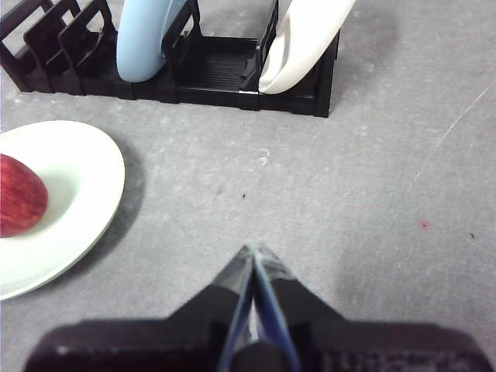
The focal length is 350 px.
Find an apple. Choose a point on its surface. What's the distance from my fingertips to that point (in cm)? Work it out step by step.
Where the fingertips would meet: pixel (253, 252), depth ~ 13.4 cm
Apple: pixel (19, 204), depth ~ 29.2 cm
Forward = object depth - fingertip depth = 29.2 - 13.4 = 15.8 cm
Right of the fingertips ~ -19.5 cm
Down from the fingertips ~ -0.9 cm
Straight-line distance = sqrt(forward**2 + right**2 + down**2) = sqrt(15.8**2 + (-19.5)**2 + (-0.9)**2) = 25.1 cm
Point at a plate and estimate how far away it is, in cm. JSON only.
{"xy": [74, 194], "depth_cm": 35.0}
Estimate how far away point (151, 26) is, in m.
0.32
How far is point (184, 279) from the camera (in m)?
0.29
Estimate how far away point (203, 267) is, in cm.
29.4
